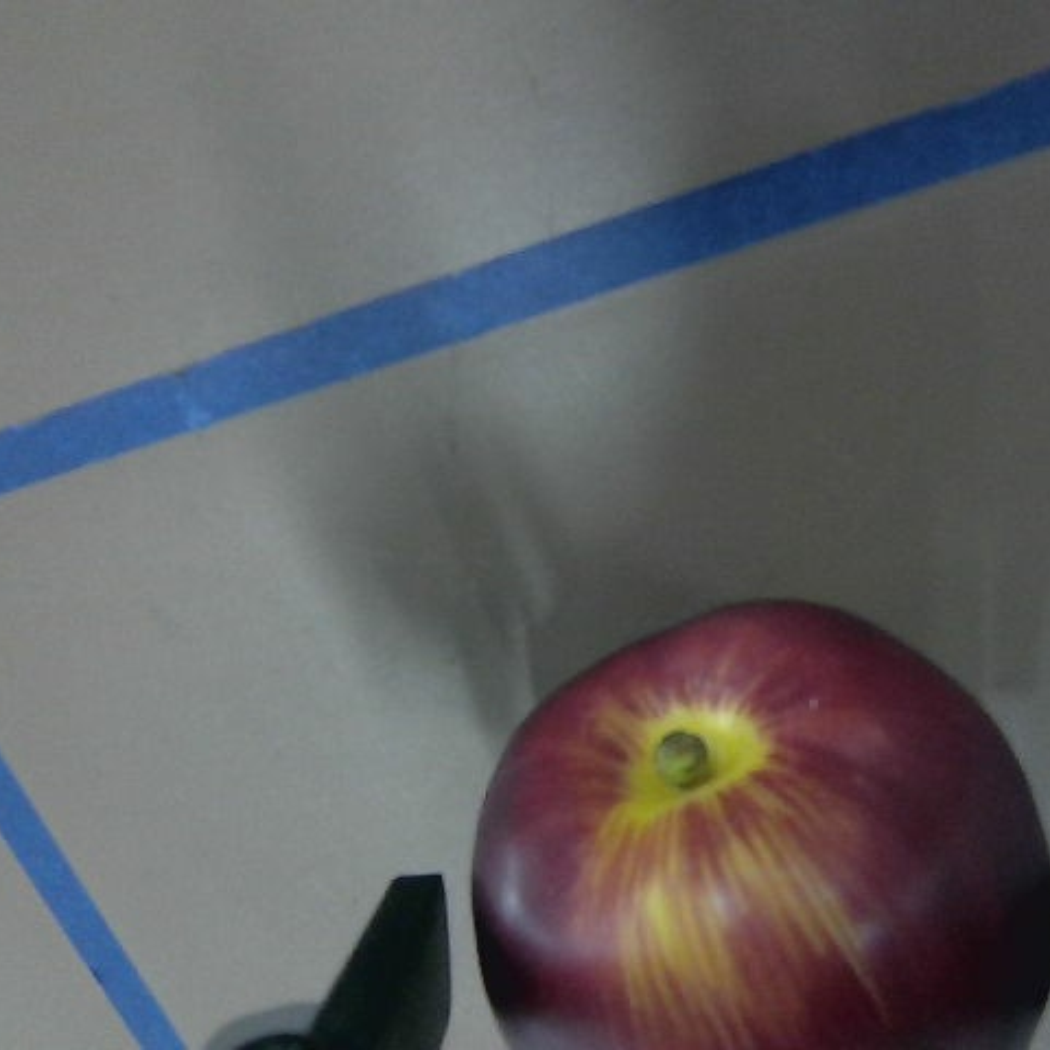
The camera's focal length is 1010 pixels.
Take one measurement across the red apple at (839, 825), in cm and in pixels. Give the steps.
Real span ≈ 7.8 cm
Edge pixels: (480, 825), (1040, 825)
Span in pixels = 1040 − 480 = 560 px
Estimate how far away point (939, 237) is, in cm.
14.1
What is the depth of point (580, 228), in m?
0.142
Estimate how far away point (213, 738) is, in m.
0.175
